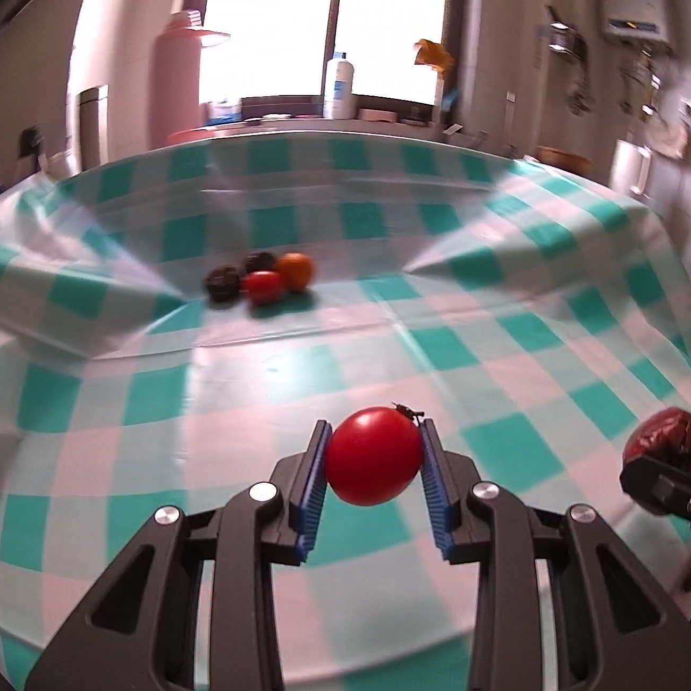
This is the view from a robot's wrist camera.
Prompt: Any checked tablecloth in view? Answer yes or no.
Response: yes

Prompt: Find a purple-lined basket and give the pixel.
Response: I can't find the purple-lined basket in this picture.

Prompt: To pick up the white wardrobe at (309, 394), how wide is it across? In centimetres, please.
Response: I can't see the white wardrobe here.

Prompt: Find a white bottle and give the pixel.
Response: (338, 88)

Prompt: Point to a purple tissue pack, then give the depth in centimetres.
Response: No purple tissue pack in view, so I can't say.

